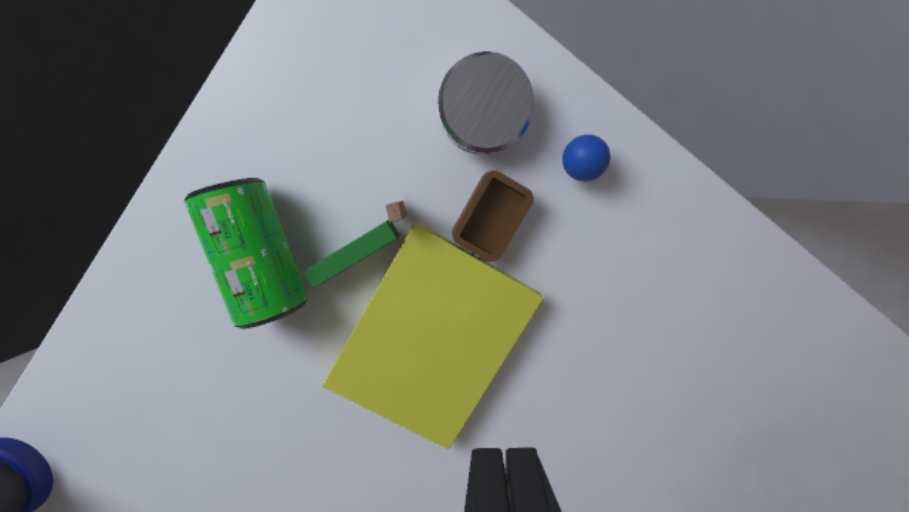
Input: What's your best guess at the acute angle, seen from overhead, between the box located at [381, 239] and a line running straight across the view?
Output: 31 deg
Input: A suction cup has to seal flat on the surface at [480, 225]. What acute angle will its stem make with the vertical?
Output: 0 deg
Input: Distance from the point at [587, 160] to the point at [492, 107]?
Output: 96 millimetres
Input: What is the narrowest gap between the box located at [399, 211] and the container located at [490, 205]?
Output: 46 millimetres
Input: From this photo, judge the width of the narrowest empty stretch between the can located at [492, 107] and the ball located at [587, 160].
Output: 42 millimetres
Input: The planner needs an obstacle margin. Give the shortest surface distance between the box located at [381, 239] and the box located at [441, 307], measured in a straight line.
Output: 7 millimetres
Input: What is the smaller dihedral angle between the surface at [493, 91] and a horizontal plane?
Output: 0 deg
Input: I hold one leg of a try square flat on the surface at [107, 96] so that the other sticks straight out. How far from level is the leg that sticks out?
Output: 0 deg
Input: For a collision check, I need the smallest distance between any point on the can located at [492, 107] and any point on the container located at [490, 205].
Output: 16 millimetres
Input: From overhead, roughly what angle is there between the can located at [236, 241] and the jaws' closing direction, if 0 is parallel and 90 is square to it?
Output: 75 deg
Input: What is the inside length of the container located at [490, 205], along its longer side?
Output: 64 millimetres
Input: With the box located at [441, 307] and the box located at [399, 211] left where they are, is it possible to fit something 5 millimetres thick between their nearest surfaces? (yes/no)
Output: Yes
